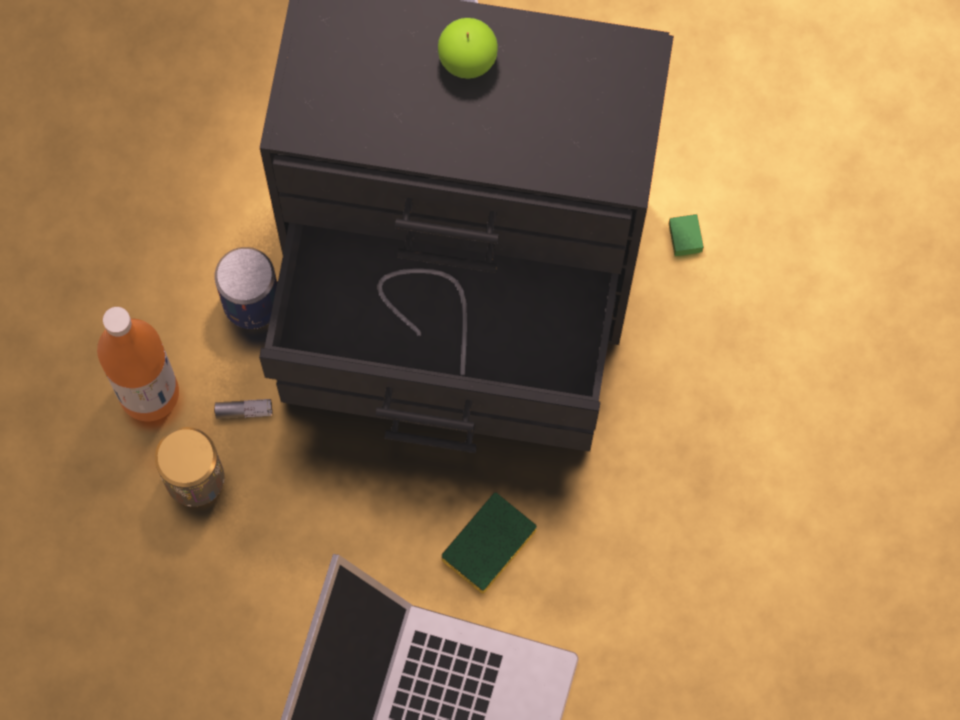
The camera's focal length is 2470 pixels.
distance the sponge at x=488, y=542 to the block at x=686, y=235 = 1.5ft.
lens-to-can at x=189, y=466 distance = 9.7ft.
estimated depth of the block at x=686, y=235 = 10.3ft.
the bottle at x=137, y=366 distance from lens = 9.4ft.
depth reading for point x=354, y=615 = 9.4ft.
